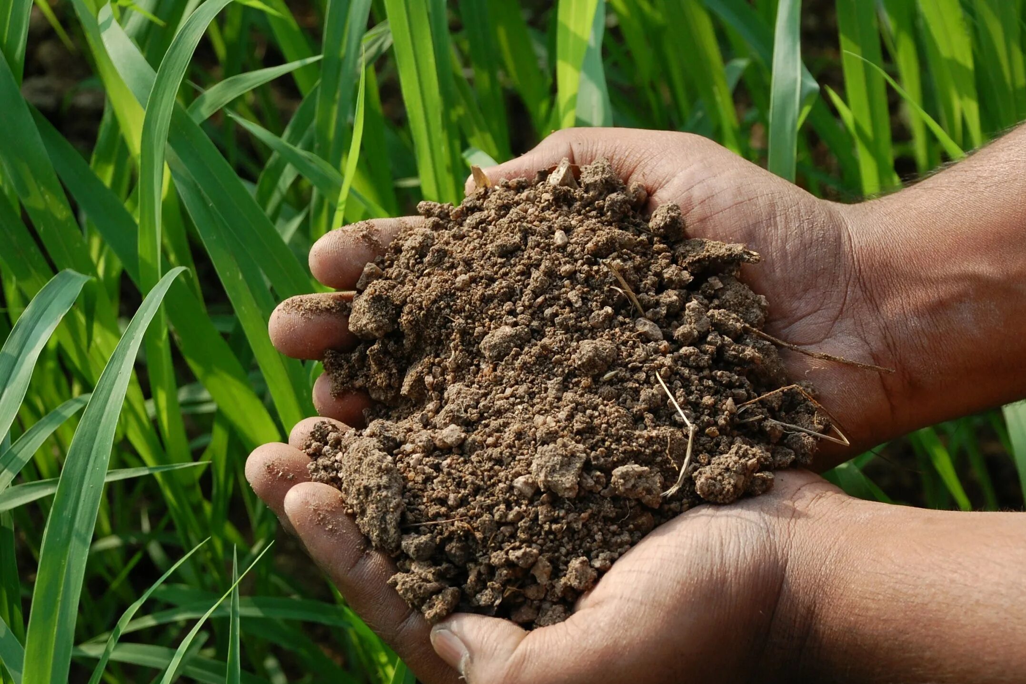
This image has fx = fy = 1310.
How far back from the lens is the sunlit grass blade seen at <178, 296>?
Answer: Close to 45.0 centimeters.
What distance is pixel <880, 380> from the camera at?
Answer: It's 47.0 centimeters away.
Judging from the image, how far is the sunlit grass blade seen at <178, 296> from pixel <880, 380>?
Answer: Straight line: 24.7 centimeters.
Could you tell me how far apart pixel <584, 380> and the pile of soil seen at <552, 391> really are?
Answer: roughly 1.1 centimeters
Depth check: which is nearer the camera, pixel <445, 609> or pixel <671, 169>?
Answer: The closer one is pixel <445, 609>.
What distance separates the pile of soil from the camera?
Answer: I'd say 42.2 centimeters.
